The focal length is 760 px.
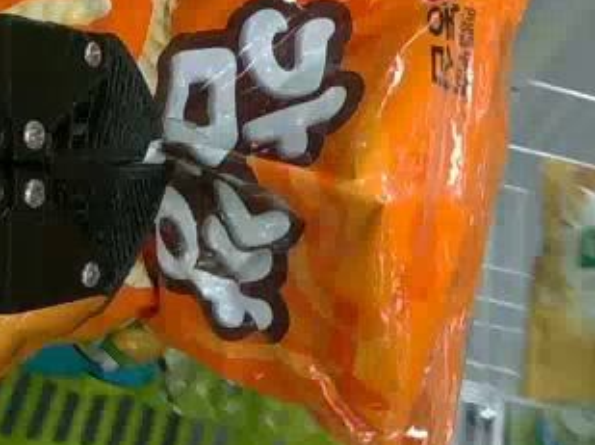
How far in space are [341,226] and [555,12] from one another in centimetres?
30.0

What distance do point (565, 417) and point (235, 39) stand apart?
599 millimetres

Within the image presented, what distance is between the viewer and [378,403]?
188 mm

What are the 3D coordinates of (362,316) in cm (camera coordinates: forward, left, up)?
(18.5, -1.6, -2.3)

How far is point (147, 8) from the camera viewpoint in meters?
0.21

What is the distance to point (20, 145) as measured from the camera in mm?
136

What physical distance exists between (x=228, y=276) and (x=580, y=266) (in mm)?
365

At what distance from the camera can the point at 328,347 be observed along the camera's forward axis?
193 millimetres

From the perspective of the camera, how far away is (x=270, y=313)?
20.0 cm

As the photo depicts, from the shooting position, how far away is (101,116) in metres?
0.16

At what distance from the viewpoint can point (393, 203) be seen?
0.593 ft

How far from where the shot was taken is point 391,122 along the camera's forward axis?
0.605 feet

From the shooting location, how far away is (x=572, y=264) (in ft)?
1.65

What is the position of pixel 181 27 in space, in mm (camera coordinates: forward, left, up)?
(207, 30, 52)

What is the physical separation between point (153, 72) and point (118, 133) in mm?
44

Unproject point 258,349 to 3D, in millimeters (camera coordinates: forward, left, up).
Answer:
(203, 9, -33)

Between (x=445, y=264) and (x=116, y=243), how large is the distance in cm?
8.1

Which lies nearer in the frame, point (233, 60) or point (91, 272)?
point (91, 272)

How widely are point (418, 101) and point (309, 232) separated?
4.3cm
